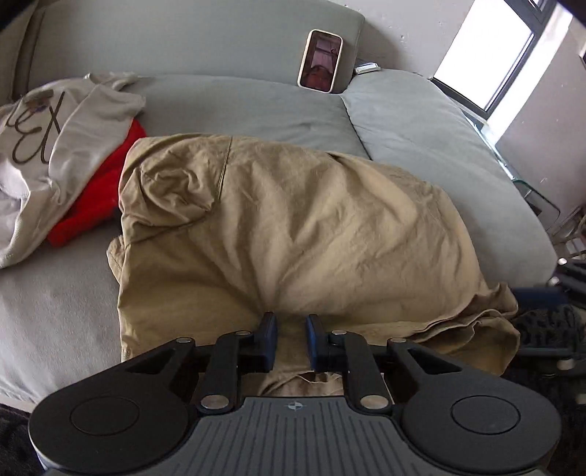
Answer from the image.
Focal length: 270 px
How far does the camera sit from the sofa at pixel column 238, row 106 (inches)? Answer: 14.8 inches
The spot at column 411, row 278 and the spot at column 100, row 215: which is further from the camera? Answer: the spot at column 100, row 215
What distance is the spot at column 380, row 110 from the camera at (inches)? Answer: 18.0 inches
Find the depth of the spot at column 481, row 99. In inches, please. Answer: 33.2 inches
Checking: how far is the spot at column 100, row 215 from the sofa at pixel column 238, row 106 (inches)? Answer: 11.7 inches
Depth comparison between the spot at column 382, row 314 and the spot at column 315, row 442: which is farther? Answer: the spot at column 382, row 314
